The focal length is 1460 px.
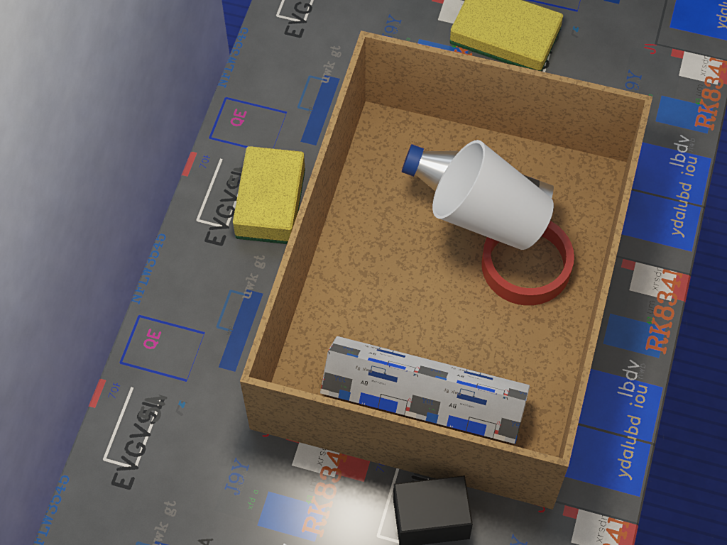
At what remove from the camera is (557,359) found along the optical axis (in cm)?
144.4

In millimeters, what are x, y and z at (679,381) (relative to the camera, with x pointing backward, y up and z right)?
(-2174, -162, 470)

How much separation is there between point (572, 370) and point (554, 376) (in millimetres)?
19

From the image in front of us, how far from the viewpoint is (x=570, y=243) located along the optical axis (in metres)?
1.48

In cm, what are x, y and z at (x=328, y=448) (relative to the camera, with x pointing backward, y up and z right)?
(-140.2, -16.9, -3.4)

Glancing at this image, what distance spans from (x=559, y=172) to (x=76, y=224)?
594 millimetres

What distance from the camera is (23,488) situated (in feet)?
5.93

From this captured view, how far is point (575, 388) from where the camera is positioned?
54.91 inches

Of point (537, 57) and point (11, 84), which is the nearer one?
point (11, 84)

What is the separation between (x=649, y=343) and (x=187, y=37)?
86.3 centimetres

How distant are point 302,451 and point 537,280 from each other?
298mm

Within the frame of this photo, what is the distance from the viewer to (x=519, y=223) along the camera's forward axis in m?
1.38

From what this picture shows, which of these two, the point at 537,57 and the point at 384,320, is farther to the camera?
the point at 537,57

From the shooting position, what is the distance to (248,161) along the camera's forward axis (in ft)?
4.96

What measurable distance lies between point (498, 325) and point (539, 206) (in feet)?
0.47

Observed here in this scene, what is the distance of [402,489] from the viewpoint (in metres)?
1.34

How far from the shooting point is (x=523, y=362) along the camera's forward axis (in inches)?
56.80

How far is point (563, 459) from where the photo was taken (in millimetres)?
1274

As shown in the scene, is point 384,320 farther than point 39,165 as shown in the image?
No

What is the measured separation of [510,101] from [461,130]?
78mm

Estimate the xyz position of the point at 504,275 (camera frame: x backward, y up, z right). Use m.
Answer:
(-1.487, -0.003, 0.144)
